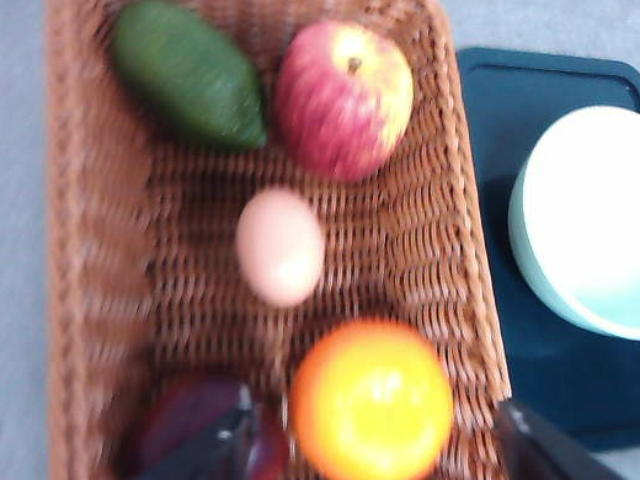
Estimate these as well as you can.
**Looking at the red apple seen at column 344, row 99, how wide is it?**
Best guess: 6.7 centimetres.

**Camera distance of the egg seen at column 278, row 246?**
Roughly 26.8 centimetres.

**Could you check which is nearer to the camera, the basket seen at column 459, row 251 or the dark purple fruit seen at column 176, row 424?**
The dark purple fruit.

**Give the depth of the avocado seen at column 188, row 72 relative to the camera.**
Around 25.9 centimetres.

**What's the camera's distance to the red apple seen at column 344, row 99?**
I'd say 26.1 centimetres.

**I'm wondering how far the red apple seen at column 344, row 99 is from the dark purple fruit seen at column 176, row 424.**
Roughly 16.0 centimetres in a straight line.

